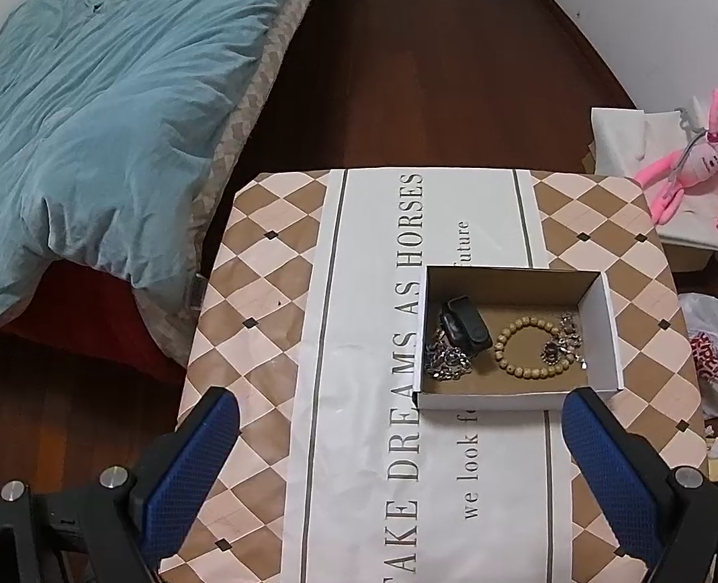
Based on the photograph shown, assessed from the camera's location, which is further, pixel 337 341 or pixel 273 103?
pixel 273 103

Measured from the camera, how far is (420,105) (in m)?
1.264

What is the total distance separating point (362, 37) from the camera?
5.087ft

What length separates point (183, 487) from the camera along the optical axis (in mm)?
81

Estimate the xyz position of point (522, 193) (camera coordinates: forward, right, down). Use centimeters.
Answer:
(48.2, 20.6, -12.4)

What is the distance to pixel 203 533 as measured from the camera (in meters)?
0.337

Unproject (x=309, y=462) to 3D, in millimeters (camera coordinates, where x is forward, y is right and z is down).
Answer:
(365, -48, 161)

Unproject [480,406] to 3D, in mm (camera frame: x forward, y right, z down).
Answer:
(347, 107, 104)

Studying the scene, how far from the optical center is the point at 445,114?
1228 mm

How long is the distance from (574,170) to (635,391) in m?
0.924

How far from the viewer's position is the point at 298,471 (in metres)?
0.362

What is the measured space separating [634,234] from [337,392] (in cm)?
40.3

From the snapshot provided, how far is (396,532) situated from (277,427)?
151 millimetres

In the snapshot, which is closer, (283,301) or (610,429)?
(610,429)

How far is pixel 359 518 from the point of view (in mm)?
334

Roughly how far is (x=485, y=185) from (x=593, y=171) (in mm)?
599

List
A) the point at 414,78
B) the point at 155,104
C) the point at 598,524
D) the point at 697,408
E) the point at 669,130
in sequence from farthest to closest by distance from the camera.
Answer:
the point at 414,78 → the point at 669,130 → the point at 155,104 → the point at 697,408 → the point at 598,524

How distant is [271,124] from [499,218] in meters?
1.070

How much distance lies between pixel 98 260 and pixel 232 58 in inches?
15.89

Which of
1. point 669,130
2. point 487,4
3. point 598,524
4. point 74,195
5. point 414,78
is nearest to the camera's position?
point 598,524

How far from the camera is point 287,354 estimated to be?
0.420m

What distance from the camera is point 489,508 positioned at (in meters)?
0.322

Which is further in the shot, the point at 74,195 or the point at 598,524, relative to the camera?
the point at 74,195
